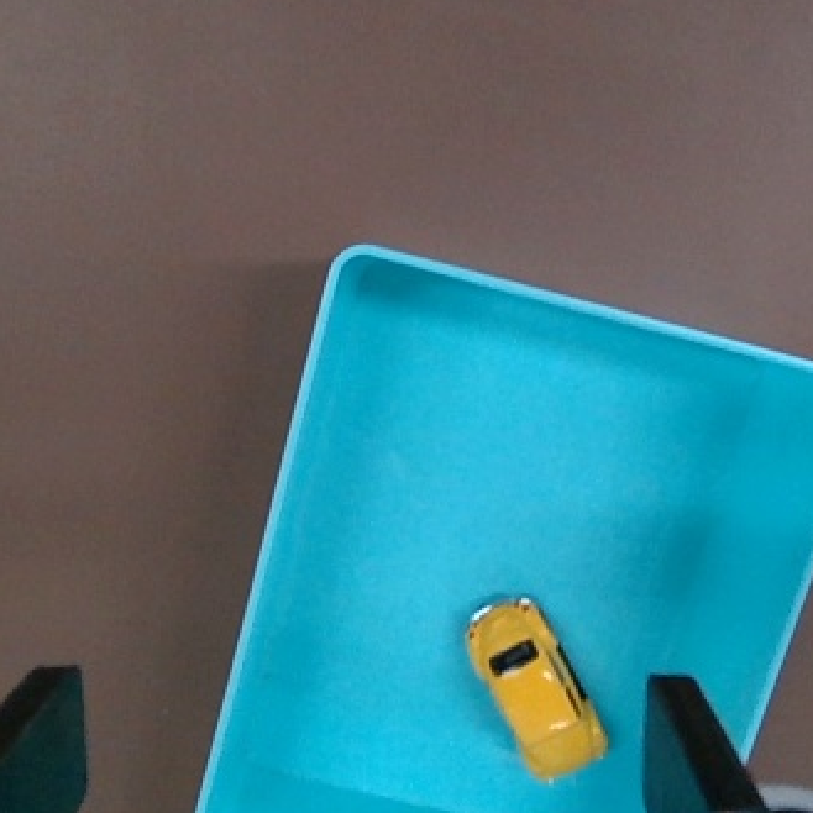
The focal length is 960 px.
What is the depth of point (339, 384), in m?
0.51
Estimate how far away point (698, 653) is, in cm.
50.8
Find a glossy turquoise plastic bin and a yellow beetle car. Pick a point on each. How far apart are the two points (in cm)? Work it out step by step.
Glossy turquoise plastic bin: at (497, 436), depth: about 51.4 cm
Yellow beetle car: at (515, 651), depth: about 50.3 cm
Offset in the image plane: about 11.3 cm
Depth offset = 51.4 - 50.3 = 1.1 cm
Straight-line distance = sqrt(offset in the image plane^2 + depth offset^2) = sqrt(11.3^2 + 1.1^2) = 11.4 cm
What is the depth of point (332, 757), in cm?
54.1
